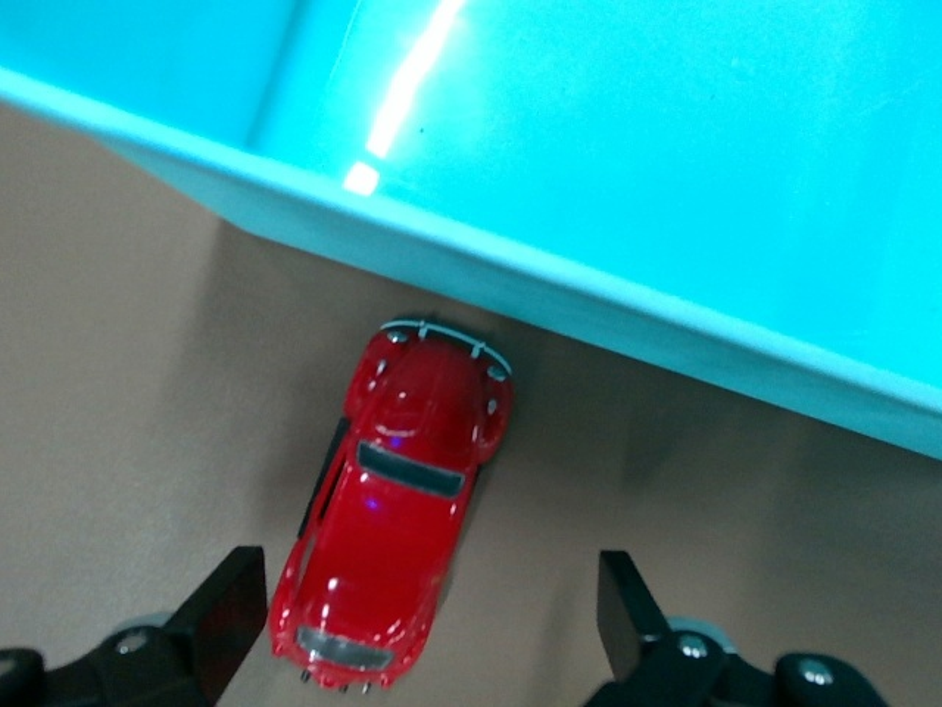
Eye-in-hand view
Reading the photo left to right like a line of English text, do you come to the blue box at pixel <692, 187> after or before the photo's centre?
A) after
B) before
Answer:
A
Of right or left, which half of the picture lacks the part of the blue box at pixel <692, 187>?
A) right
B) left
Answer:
B
